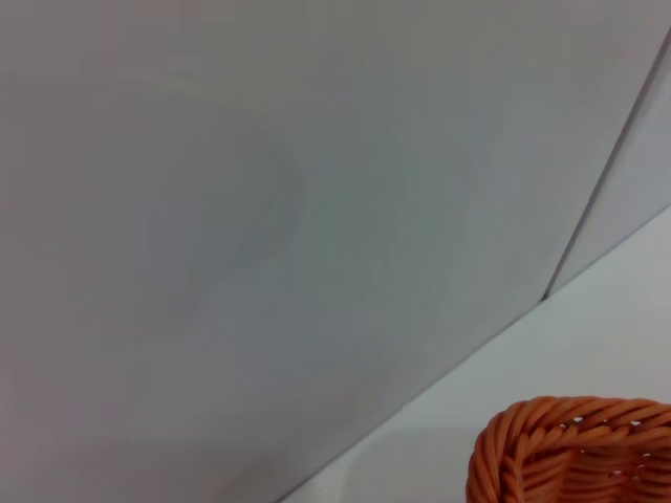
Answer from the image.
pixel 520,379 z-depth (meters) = 0.458
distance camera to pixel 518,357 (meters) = 0.471
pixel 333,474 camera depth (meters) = 0.413
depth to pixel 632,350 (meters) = 0.477
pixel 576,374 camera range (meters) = 0.462
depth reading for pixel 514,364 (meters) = 0.467
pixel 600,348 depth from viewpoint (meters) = 0.478
